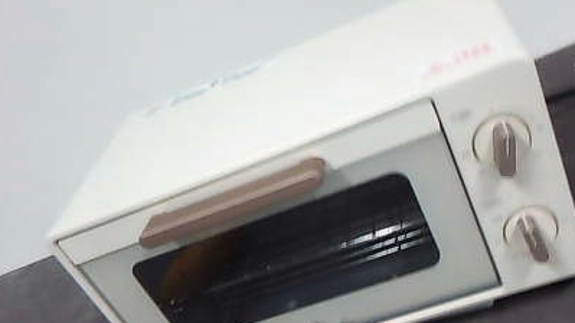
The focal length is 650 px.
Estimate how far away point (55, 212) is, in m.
0.95
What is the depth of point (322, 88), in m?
0.49
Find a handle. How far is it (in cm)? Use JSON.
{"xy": [296, 180], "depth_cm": 41.2}
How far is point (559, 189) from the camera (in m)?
0.44
